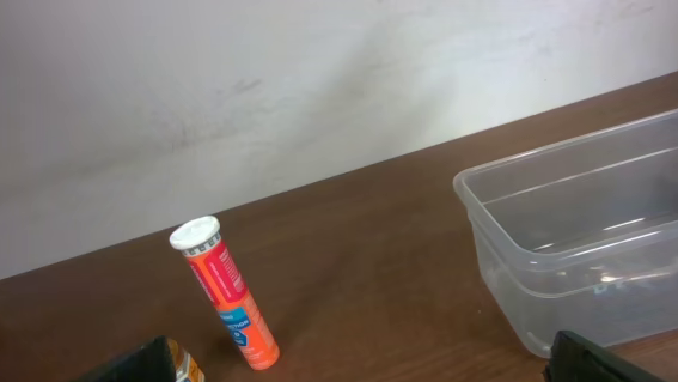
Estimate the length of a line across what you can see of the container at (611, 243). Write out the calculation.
True size ≈ 15.7 cm
Edges: (598, 132), (653, 333)
Size in pixels = √((653 − 598)² + (333 − 132)²) = 208 px
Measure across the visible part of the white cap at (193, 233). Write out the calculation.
True size ≈ 3.3 cm
Edges: (171, 245), (218, 221)
Size in pixels = √((218 − 171)² + (245 − 221)²) = 53 px
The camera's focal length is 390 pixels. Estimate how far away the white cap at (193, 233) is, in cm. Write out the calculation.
Distance from the camera = focal length × true size ÷ size in pixels = 390 × 3.3 ÷ 53 = 24.3 cm
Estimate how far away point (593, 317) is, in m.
0.242
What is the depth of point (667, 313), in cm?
25.0
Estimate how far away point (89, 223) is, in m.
0.607
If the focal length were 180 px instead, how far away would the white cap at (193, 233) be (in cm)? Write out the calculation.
Distance from the camera = focal length × true size ÷ size in pixels = 180 × 3.3 ÷ 53 = 11.2 cm
